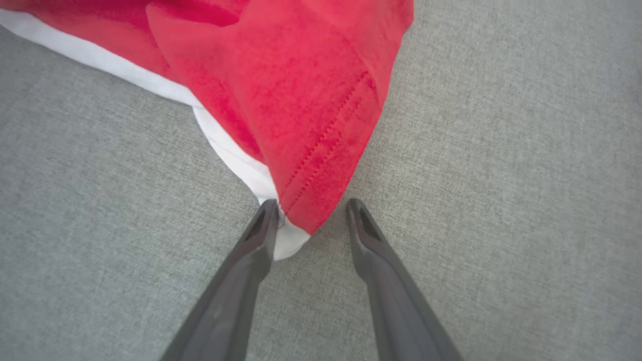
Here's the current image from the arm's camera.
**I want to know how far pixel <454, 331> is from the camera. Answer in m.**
approx. 0.092 m

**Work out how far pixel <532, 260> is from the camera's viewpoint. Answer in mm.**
approx. 98 mm

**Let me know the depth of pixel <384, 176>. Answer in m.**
approx. 0.103 m

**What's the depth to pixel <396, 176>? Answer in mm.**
approx. 103 mm

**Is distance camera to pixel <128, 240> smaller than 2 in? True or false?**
false

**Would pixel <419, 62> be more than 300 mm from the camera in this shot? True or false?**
false

